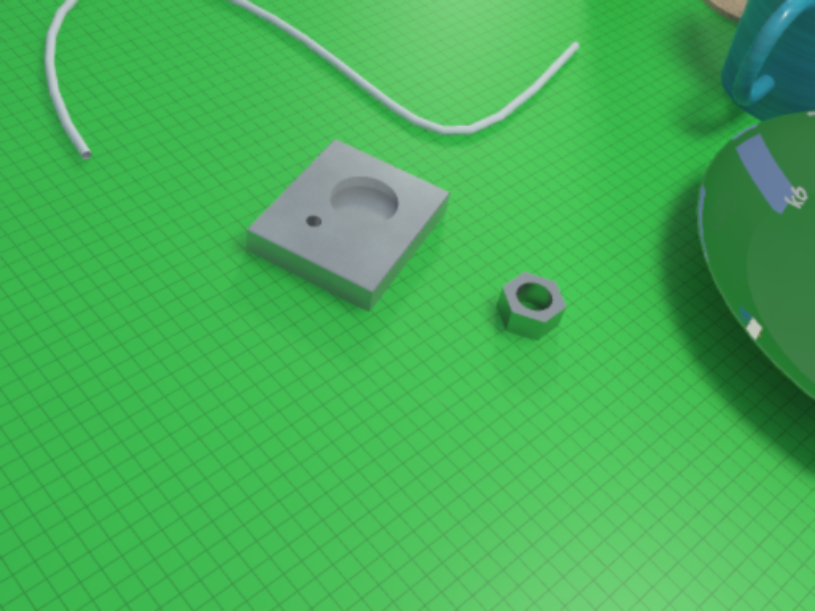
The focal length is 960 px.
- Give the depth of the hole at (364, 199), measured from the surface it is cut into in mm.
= 6
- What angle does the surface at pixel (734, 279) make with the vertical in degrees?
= 56
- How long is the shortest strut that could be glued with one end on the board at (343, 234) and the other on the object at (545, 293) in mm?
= 46
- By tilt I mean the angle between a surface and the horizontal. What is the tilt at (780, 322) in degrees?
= 0
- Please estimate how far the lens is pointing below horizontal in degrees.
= 49
